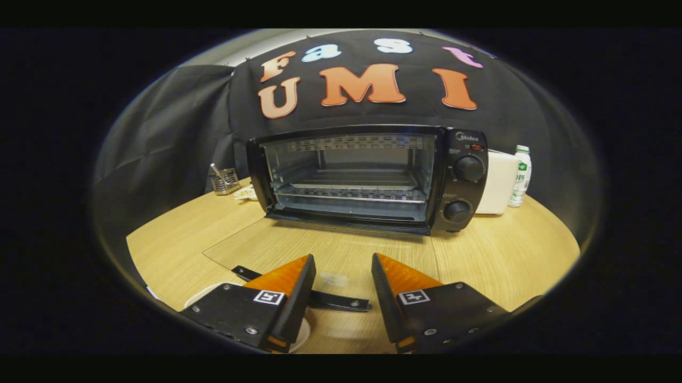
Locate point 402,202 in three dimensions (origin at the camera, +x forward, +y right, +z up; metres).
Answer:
(0.254, 0.084, -0.008)

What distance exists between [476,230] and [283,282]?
30.4 cm

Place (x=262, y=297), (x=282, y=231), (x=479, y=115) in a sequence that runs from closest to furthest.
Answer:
1. (x=262, y=297)
2. (x=282, y=231)
3. (x=479, y=115)

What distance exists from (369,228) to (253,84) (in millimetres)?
1103

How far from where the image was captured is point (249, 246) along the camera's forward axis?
25.2cm

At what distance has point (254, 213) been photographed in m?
0.376

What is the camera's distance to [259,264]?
21.1cm

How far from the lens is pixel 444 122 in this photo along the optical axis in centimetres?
57.0

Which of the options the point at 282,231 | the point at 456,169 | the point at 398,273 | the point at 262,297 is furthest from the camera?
the point at 282,231

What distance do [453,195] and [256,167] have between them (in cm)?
30.4

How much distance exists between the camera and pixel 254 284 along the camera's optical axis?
9.0 cm

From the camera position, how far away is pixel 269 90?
0.708 metres

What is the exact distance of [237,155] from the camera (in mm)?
975

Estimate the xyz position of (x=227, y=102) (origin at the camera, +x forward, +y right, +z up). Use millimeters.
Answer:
(785, -792, 741)

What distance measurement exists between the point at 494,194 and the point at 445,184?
174 millimetres

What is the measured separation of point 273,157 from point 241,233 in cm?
17.7

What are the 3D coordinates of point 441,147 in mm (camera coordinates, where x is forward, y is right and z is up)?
(172, 110, 68)

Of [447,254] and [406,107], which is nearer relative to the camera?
[447,254]

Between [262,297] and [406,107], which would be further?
[406,107]

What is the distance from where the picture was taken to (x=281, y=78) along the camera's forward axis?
655 millimetres

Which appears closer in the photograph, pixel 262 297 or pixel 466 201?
pixel 262 297

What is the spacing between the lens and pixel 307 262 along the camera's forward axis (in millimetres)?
136

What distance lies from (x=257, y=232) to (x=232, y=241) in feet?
0.181
